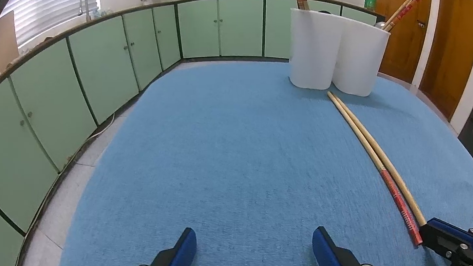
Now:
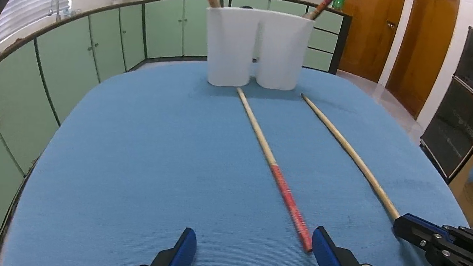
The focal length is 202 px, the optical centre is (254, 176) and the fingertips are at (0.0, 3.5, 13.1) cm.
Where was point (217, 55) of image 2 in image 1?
[303, 59]
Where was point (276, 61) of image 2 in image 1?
[356, 68]
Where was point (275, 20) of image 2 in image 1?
[357, 28]
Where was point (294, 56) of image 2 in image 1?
[373, 64]
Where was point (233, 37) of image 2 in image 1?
[321, 42]
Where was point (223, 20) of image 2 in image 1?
[313, 25]
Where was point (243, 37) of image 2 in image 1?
[330, 43]
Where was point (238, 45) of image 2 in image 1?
[325, 50]
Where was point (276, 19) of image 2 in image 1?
[357, 27]
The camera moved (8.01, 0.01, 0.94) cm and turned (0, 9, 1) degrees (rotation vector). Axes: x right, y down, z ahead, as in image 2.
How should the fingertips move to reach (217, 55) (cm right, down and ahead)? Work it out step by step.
In image 1: (303, 59)
Lens distortion: too large to triangulate
Depth by eye ≈ 23.9 cm
Right of the camera ≈ -5.1 cm
Down from the camera ≈ -16.7 cm
Offset = (right, down, depth) − fingertips = (-5.1, -16.7, 23.9) − (0.0, 3.5, 13.1) = (-5.1, -20.2, 10.8) cm
If I closed now, would that point be between the fingertips? no
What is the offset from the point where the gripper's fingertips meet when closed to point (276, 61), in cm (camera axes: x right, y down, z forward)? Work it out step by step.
In image 1: (356, 68)
Lens distortion: too large to triangulate
Depth by eye ≈ 25.5 cm
Right of the camera ≈ 3.2 cm
Down from the camera ≈ -16.6 cm
Offset = (right, down, depth) − fingertips = (3.2, -16.6, 25.5) − (0.0, 3.5, 13.1) = (3.2, -20.1, 12.4) cm
If I closed now, would that point be between the fingertips? no
